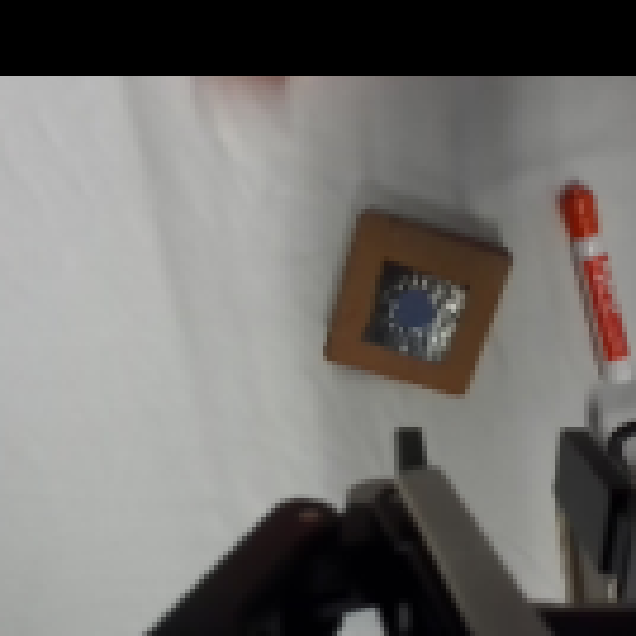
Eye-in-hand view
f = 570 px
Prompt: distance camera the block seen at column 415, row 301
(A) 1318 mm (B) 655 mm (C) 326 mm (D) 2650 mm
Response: C

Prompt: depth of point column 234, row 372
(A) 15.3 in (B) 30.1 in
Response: A

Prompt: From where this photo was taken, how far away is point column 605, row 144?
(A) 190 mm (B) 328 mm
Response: B

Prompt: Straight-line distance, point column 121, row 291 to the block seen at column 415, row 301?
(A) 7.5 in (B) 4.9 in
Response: A

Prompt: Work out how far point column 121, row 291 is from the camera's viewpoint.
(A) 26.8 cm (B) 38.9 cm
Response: B

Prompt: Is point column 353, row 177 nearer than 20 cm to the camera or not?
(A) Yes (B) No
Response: B

